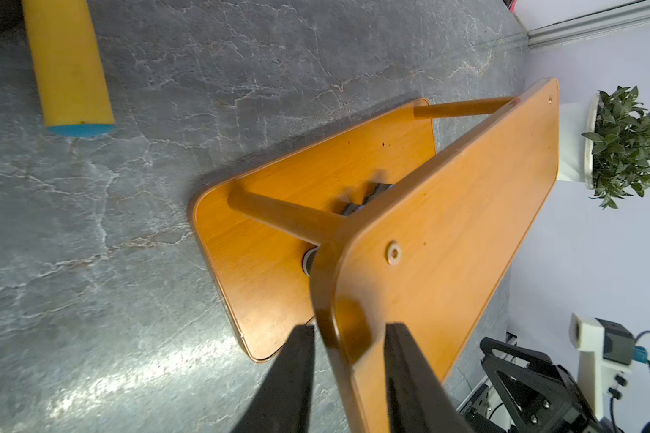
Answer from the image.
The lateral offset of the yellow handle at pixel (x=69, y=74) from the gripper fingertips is 124 millimeters left.
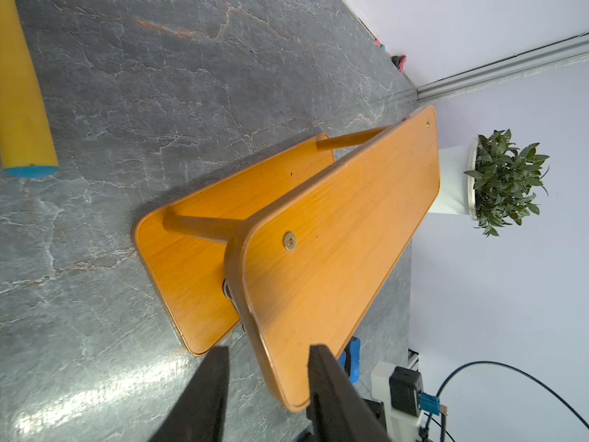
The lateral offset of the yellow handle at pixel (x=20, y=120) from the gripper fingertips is 136 millimeters left.
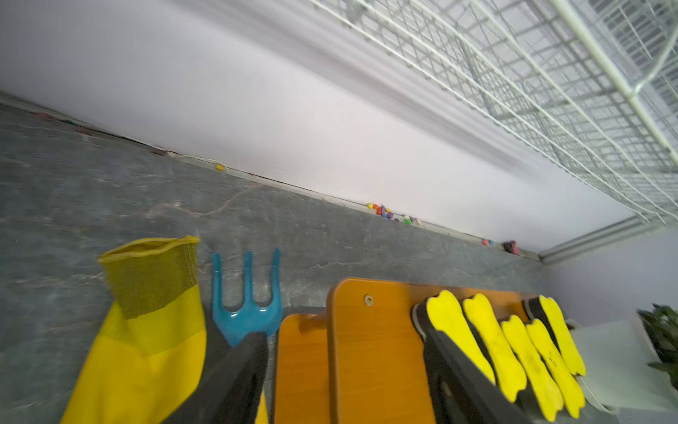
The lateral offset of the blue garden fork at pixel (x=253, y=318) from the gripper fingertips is 95 millimeters left.
